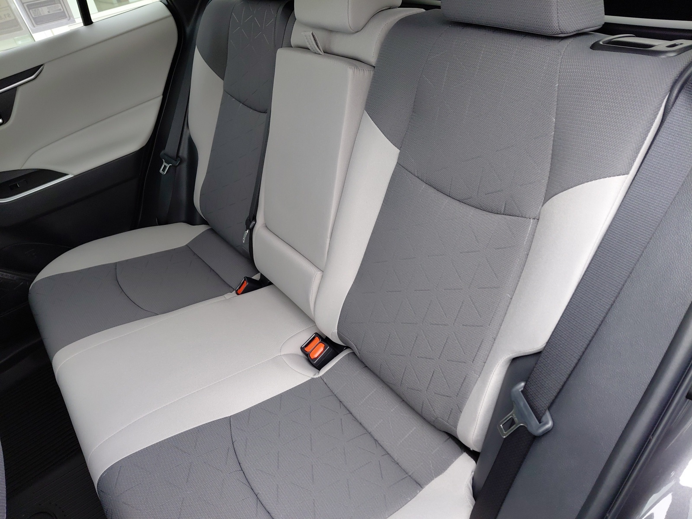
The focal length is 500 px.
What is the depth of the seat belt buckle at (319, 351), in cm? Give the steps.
Edge pixels: (317, 369), (340, 345)
Actual span ≈ 6.9 cm
Span in the image = √((340 − 317)² + (369 − 345)²) = 33 px
Distance from the camera = focal length × actual span ÷ span in the image = 500 × 6.9 ÷ 33 = 104.5 cm
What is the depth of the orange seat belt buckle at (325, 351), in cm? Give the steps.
Edge pixels: (318, 369), (342, 345)
Actual span ≈ 7.0 cm
Span in the image = √((342 − 318)² + (369 − 345)²) = 34 px
Distance from the camera = focal length × actual span ÷ span in the image = 500 × 7.0 ÷ 34 = 102.9 cm
